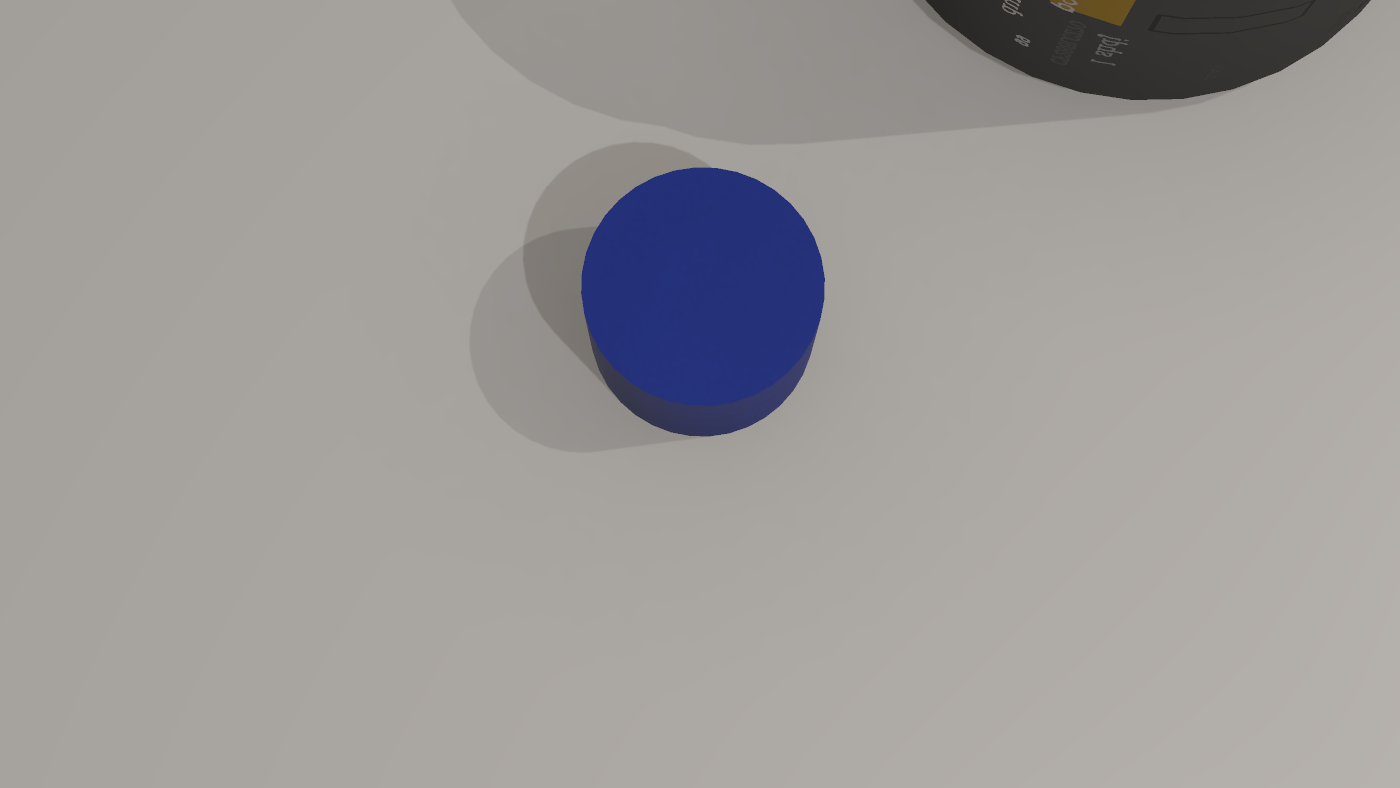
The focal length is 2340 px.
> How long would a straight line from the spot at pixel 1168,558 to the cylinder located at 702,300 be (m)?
0.080 meters
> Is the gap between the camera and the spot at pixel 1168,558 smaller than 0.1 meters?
no
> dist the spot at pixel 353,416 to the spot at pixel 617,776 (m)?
0.065 meters
